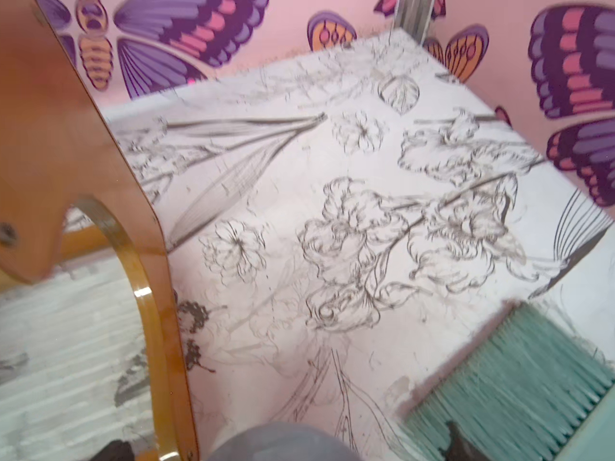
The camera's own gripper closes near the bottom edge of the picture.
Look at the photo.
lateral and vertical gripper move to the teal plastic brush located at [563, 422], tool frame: right 16 cm, then down 7 cm
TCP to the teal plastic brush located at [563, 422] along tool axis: 7 cm
